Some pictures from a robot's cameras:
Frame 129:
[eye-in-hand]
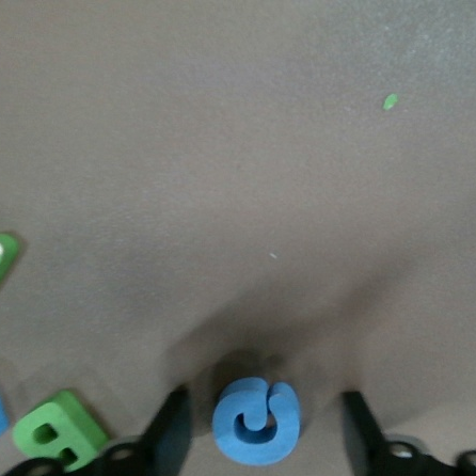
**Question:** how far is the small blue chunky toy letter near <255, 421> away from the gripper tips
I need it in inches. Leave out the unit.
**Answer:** 0.8

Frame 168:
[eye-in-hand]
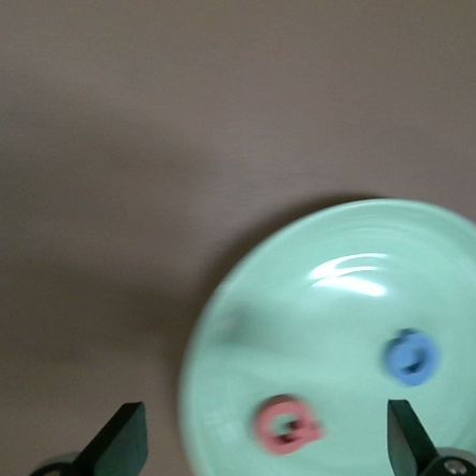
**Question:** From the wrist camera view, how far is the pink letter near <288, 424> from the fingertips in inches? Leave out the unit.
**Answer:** 2.9

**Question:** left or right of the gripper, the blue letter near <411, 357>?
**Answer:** right

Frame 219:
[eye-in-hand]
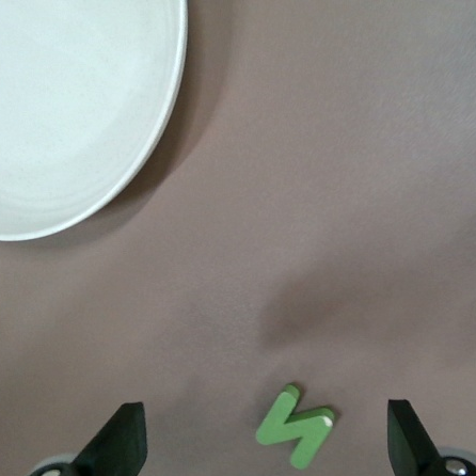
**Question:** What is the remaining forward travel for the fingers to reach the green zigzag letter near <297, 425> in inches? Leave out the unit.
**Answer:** 1.3

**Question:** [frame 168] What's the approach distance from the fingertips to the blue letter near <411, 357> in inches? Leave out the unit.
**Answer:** 3.1

